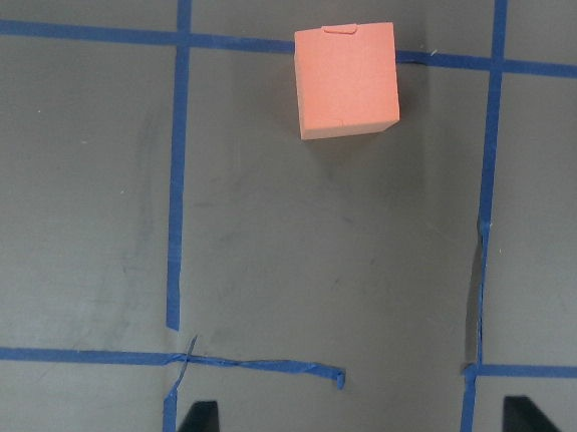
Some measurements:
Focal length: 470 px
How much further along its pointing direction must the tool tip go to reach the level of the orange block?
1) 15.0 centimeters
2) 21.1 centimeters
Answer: 1
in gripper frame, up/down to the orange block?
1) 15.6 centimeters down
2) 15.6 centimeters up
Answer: 2
